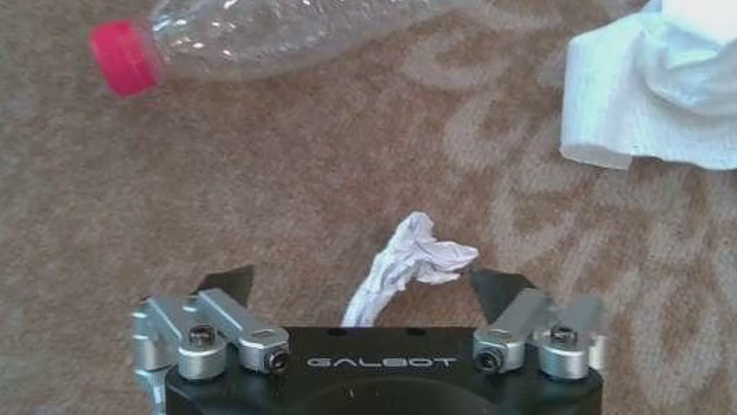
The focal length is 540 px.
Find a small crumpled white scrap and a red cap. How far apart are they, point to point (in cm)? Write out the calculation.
Small crumpled white scrap: pixel (411, 260), depth ~ 23.7 cm
Red cap: pixel (125, 56), depth ~ 22.0 cm
Difference in the image plane ~ 14.7 cm
Depth difference = 23.7 - 22.0 = 1.7 cm
Total distance = sqrt(difference in the image plane**2 + depth difference**2) = sqrt(14.7**2 + 1.7**2) = 14.8 cm
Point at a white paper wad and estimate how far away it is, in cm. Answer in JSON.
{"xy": [696, 49], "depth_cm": 23.9}
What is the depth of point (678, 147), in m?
0.259
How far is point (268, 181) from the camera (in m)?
0.253
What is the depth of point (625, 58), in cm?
25.1
